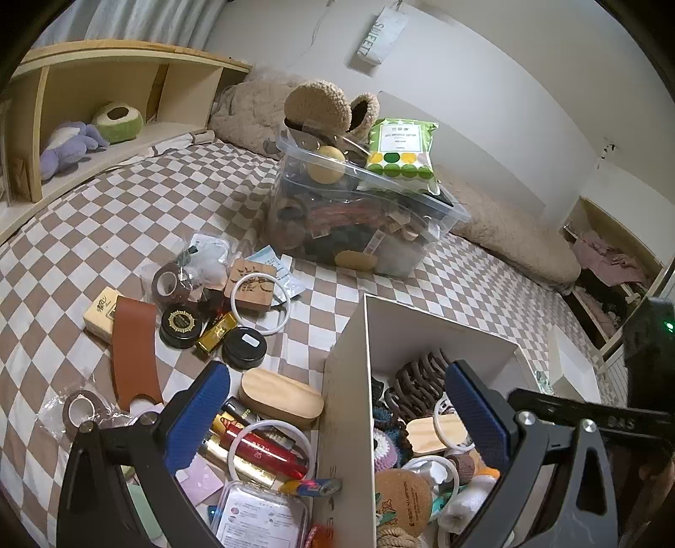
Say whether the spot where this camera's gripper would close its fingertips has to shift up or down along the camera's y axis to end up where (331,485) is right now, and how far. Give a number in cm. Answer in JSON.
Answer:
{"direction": "down", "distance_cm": 10.2}

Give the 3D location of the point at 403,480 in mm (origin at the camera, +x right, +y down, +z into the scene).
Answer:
(65, 182, 192)

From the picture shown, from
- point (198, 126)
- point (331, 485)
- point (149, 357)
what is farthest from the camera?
point (198, 126)

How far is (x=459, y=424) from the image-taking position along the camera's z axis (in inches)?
10.43

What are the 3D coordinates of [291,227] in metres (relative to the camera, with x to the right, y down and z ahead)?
(-0.076, -0.108, 0.436)

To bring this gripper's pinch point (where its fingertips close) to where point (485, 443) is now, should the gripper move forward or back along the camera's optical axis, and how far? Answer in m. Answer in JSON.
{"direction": "back", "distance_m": 0.064}

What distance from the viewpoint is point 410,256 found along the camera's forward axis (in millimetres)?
525

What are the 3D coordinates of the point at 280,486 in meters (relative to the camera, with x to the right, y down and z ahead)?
(-0.050, 0.180, 0.183)

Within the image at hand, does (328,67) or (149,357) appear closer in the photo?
(149,357)

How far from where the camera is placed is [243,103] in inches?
27.73

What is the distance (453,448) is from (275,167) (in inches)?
32.33

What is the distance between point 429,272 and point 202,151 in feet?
2.389

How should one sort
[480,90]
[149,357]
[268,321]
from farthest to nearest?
[480,90] > [268,321] > [149,357]

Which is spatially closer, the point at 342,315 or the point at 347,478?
the point at 347,478

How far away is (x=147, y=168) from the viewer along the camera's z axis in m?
0.443

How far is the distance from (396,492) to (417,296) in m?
0.403

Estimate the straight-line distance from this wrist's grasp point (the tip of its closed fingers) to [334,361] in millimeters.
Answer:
156

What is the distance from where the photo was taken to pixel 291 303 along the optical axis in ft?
1.252

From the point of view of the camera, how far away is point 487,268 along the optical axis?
858 mm

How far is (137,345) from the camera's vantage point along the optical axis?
0.610 ft

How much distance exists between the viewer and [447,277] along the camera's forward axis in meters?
0.648

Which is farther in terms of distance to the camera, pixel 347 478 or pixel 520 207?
pixel 520 207

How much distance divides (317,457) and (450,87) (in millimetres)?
1387

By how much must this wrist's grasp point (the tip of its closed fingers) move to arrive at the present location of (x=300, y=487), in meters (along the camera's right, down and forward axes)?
(-0.026, 0.114, 0.021)

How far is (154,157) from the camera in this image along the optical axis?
0.485m

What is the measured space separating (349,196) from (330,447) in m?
0.351

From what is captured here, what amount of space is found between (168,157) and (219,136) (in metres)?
0.282
